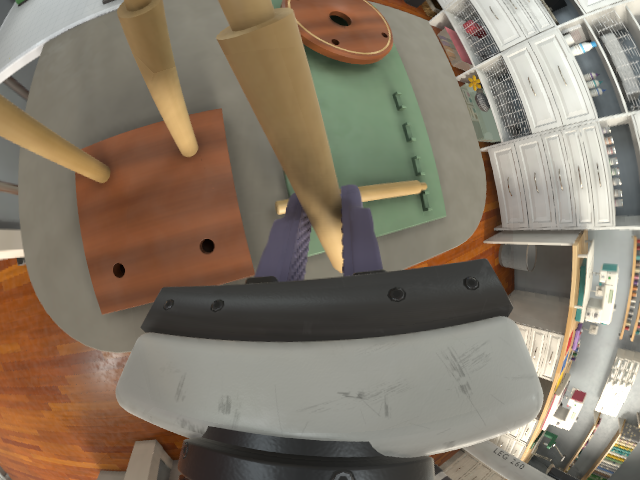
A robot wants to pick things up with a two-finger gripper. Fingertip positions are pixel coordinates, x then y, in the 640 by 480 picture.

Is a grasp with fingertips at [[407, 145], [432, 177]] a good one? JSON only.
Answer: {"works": false, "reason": "finger_hits_object"}

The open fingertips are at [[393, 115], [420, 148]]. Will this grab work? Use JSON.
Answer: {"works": true}

